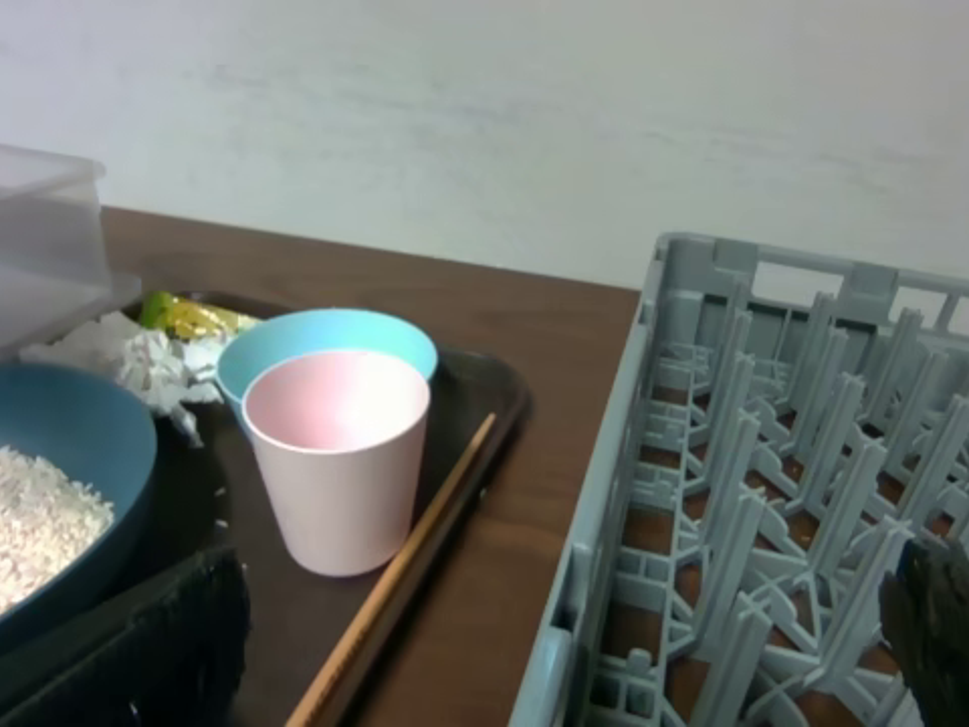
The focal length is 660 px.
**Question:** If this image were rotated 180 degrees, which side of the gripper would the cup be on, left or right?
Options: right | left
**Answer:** right

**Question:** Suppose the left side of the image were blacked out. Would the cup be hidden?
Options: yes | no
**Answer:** yes

